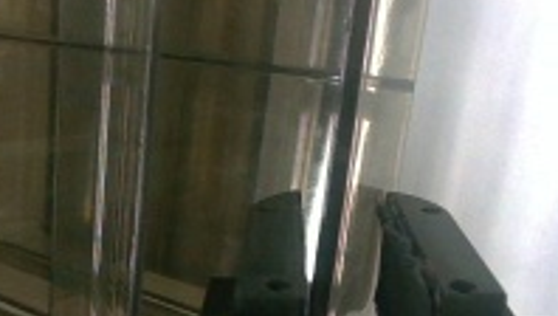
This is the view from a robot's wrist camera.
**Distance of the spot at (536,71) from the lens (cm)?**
16

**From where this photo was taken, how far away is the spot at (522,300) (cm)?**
17

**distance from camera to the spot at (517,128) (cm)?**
17

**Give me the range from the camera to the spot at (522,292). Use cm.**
17

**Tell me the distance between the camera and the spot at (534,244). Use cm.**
17

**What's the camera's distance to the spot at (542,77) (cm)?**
16

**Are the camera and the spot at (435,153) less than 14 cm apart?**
No

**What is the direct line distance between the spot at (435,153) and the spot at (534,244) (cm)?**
4

